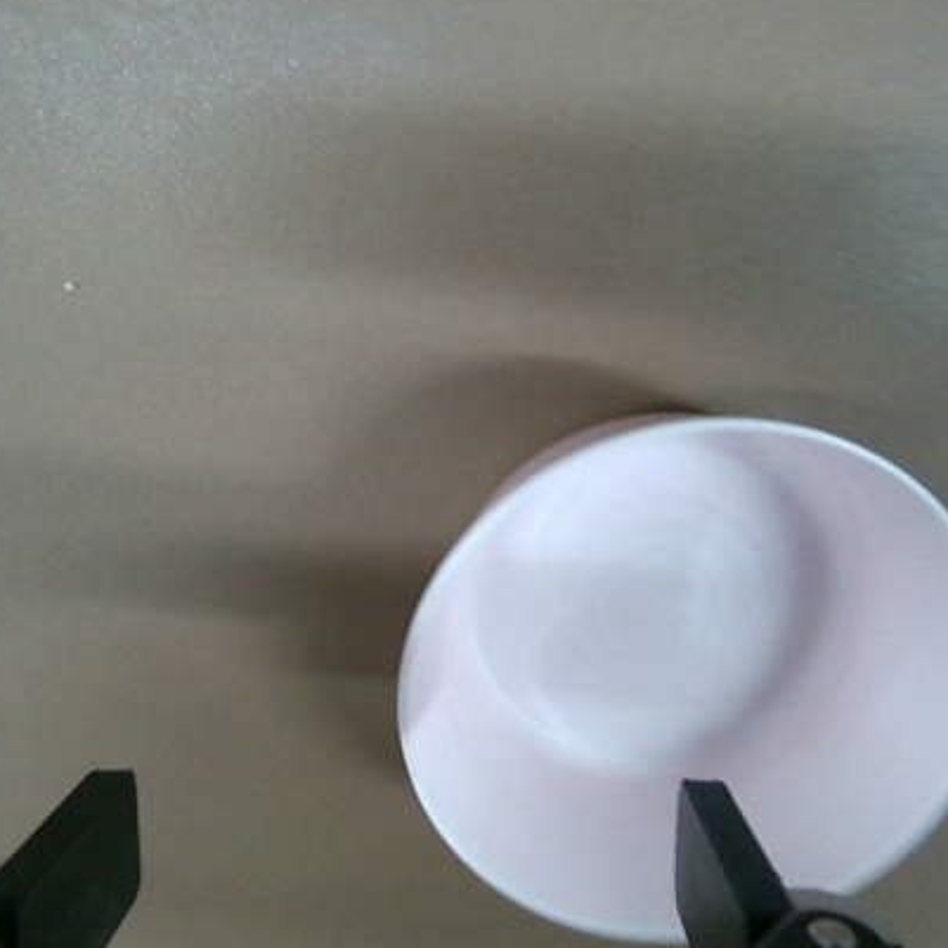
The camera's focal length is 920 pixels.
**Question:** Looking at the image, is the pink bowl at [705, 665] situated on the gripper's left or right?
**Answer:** right

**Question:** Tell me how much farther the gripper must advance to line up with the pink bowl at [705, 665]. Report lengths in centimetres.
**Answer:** 6.4

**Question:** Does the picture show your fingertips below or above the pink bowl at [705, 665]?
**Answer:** below

